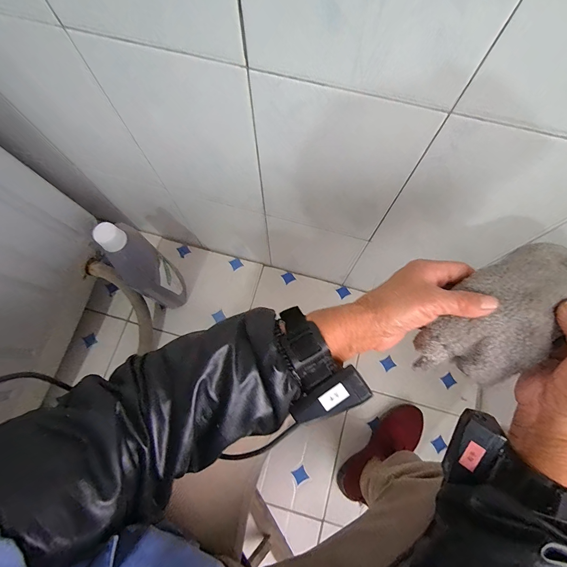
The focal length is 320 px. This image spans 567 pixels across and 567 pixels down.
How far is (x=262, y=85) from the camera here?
12.98 inches

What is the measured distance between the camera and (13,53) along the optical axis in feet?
1.376

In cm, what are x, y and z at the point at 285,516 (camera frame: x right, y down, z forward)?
(0.5, 52.4, 71.7)

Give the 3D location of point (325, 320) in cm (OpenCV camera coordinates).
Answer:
(3.8, 3.3, 28.8)

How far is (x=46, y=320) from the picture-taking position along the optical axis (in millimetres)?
663

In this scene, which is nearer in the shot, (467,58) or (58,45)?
(467,58)

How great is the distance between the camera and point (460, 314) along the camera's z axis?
0.275 metres

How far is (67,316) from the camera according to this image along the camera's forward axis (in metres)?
0.704

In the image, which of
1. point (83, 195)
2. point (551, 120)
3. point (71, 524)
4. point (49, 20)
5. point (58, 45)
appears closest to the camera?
point (71, 524)

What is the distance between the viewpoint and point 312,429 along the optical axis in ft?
2.525

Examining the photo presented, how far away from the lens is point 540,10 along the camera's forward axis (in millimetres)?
217

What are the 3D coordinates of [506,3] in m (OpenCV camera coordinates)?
(0.152, -0.191, 0.218)

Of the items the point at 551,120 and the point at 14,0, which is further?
the point at 14,0

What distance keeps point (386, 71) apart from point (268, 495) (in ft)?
2.684

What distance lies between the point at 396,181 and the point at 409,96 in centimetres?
12.7

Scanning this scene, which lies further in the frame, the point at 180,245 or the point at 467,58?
the point at 180,245

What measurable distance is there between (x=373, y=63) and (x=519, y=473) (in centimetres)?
36.7

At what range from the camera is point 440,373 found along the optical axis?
786 millimetres

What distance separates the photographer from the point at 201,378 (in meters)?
0.263

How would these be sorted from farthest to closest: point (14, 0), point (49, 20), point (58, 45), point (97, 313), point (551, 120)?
point (97, 313)
point (58, 45)
point (49, 20)
point (14, 0)
point (551, 120)

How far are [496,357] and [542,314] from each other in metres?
0.051

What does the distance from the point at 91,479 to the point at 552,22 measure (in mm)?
448

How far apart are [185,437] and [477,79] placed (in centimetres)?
38.5
